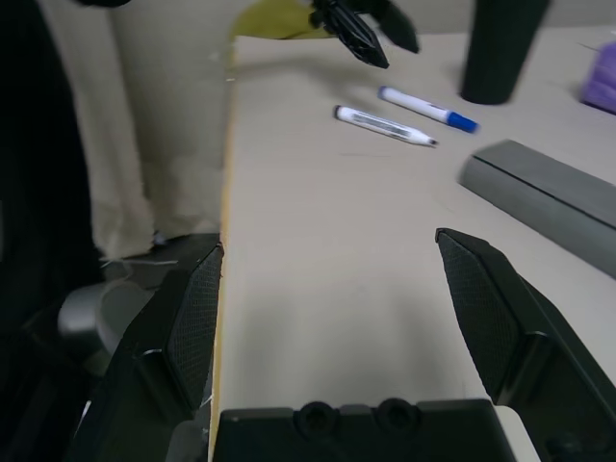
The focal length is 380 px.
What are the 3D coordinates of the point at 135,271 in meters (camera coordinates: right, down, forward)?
(-0.576, 0.142, 1.294)

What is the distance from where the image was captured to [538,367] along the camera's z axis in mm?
79

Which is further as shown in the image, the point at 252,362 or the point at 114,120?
the point at 114,120

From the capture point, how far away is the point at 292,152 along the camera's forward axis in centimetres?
35.6

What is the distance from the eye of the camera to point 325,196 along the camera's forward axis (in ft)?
0.984

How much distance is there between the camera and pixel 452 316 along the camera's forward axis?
211 mm

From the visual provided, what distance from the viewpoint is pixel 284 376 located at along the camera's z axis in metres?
0.185

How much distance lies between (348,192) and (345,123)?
0.130m

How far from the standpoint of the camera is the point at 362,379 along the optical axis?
0.602 feet

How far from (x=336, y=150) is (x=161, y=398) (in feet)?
1.002

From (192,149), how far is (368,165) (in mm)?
1084

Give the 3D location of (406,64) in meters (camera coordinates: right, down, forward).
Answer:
(0.156, -0.249, 0.565)

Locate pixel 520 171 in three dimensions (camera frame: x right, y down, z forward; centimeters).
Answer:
(15.9, -4.3, 27.5)

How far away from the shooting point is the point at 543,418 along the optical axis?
78 millimetres

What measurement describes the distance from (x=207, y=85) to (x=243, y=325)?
44.52 inches

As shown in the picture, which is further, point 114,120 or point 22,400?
point 114,120

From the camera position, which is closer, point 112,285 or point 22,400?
point 22,400

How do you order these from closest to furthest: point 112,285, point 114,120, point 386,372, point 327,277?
point 386,372 → point 327,277 → point 112,285 → point 114,120

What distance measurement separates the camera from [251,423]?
2.46 inches

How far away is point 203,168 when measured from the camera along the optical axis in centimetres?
135.0

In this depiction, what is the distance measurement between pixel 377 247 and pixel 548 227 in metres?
0.118

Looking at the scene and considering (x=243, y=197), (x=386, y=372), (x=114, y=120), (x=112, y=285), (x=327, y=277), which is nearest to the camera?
(x=386, y=372)

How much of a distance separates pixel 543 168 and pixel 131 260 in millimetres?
1327
